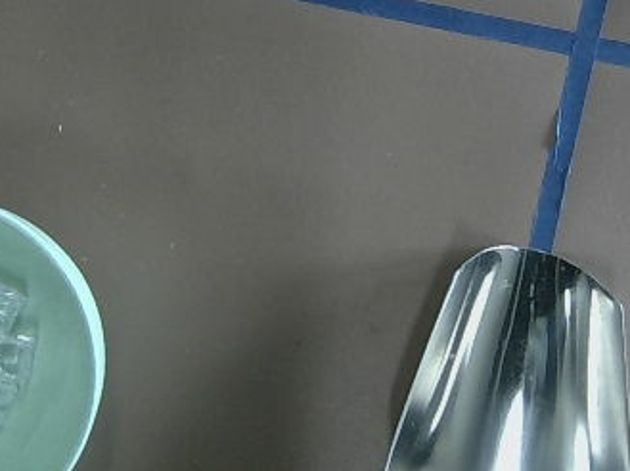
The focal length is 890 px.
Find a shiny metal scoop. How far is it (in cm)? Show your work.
Pixel: (506, 468)
Edges: (397, 429), (627, 429)
Span in the image = 627 - 397 = 230 px
Real span ≈ 9.5 cm
Depth = focal length × real span / span in the image = 890 × 9.5 / 230 = 36.8 cm
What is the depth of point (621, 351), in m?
0.38
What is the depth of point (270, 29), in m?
0.38
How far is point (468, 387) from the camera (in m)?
0.36
